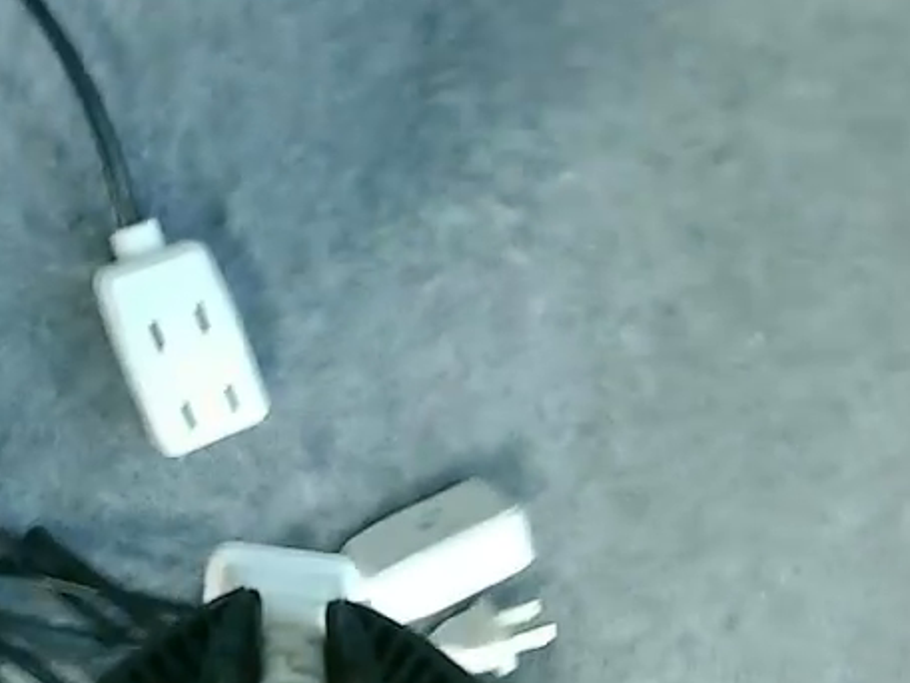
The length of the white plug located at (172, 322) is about 0.054 m.
